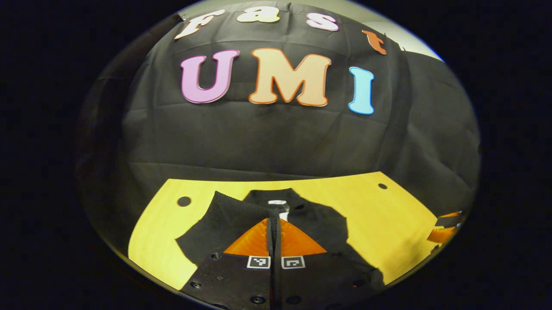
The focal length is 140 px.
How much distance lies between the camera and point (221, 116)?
1.756 feet

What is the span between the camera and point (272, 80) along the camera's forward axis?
18.78 inches

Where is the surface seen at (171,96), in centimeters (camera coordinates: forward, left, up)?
(45.2, 50.7, 33.4)

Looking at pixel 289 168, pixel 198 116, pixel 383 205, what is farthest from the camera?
pixel 289 168

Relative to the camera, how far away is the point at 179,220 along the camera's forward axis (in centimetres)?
25.0

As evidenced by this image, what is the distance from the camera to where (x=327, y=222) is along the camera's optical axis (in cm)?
29.5

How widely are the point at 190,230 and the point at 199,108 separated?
543mm

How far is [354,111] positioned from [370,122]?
107mm

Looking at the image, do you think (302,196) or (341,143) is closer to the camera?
(302,196)

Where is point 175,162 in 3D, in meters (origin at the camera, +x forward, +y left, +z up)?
(0.555, 0.506, -0.030)

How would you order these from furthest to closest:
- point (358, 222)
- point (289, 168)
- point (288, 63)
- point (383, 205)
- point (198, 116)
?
point (289, 168)
point (198, 116)
point (288, 63)
point (383, 205)
point (358, 222)

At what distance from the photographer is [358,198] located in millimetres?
414

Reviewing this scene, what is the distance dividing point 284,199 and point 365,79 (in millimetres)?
690

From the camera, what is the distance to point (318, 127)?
1.886 ft

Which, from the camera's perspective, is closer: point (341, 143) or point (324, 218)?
point (324, 218)

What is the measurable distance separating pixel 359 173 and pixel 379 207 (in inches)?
11.97

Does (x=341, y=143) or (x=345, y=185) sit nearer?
(x=345, y=185)

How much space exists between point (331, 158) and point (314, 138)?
0.144 metres

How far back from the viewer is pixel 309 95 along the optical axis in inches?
20.12

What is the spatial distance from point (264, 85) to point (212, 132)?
0.321 metres

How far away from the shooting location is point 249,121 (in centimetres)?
55.5

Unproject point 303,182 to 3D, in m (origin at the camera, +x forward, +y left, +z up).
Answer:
(0.514, -0.107, -0.114)

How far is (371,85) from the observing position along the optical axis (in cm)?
45.1
